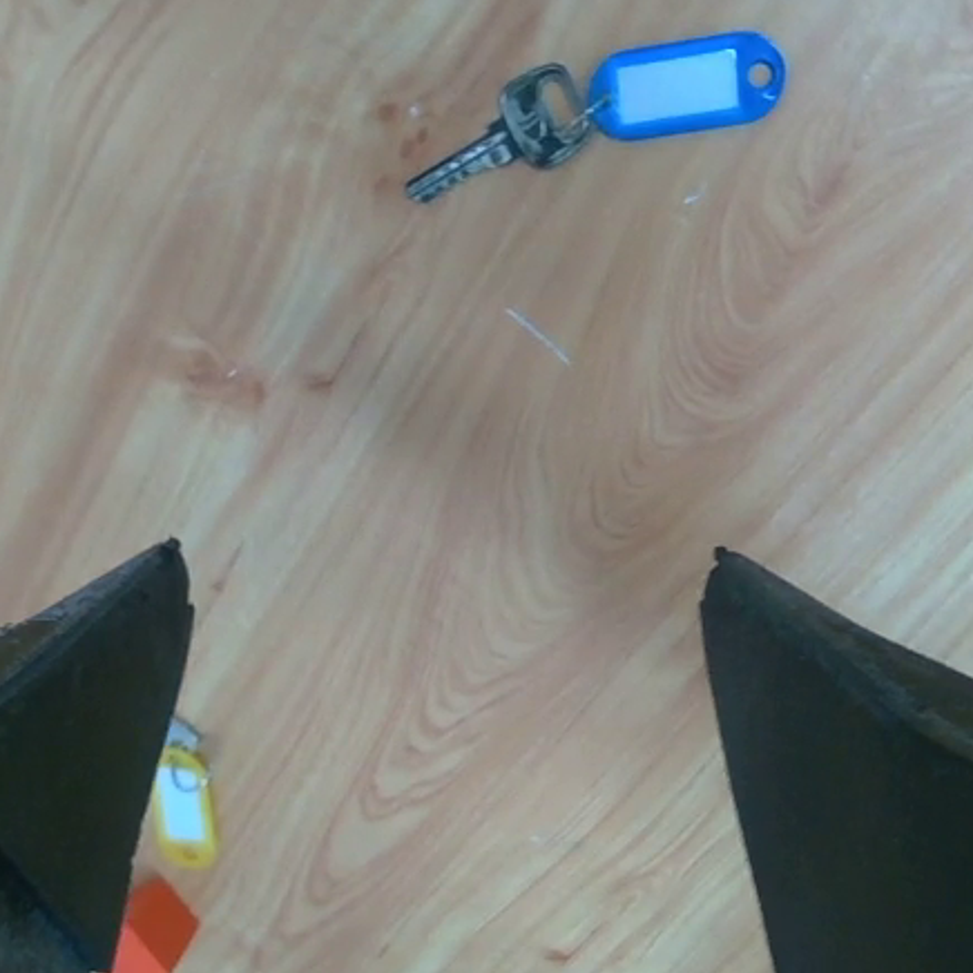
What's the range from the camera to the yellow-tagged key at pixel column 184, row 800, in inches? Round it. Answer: Depth: 13 inches.
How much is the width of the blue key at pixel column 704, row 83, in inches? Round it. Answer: roughly 1 inch
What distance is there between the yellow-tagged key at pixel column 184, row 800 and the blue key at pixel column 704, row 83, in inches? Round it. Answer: About 11 inches apart.
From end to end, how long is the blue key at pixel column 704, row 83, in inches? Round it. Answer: around 2 inches
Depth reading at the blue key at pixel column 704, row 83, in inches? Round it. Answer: The depth is 10 inches.
